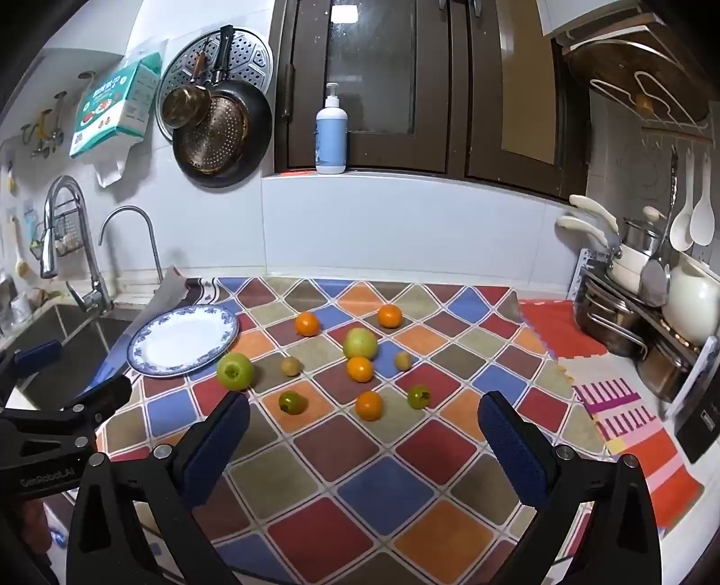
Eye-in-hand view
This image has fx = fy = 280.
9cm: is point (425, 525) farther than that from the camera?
Yes
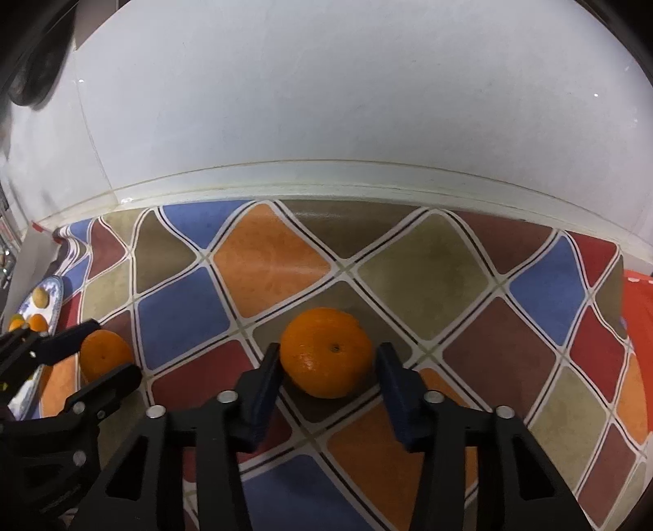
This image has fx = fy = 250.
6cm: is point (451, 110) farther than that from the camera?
Yes
